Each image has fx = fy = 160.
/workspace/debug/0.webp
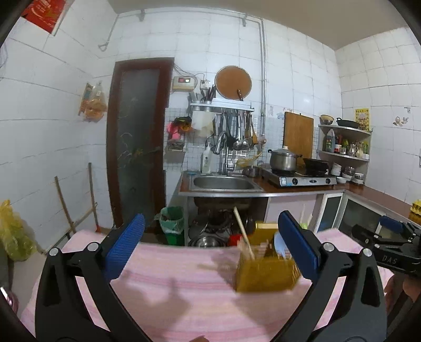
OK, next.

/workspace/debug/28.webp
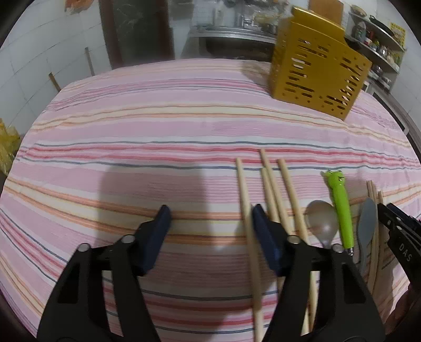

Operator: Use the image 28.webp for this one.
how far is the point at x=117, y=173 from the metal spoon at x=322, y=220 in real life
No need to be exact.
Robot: 0.2m.
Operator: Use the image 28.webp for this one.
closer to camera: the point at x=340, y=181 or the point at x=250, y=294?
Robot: The point at x=250, y=294.
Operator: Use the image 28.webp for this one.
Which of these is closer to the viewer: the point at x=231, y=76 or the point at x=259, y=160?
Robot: The point at x=259, y=160.
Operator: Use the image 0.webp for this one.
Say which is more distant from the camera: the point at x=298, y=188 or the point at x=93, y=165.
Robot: The point at x=93, y=165.
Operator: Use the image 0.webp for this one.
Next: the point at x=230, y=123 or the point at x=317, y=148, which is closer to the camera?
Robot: The point at x=230, y=123.
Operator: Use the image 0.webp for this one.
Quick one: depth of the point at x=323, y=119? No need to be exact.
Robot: 1.6m.
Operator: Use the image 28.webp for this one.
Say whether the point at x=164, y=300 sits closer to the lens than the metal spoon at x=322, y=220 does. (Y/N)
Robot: Y.
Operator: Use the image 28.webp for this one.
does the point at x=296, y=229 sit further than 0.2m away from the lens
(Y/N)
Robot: N.
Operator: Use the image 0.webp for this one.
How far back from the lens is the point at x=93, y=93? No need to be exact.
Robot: 1.2m.
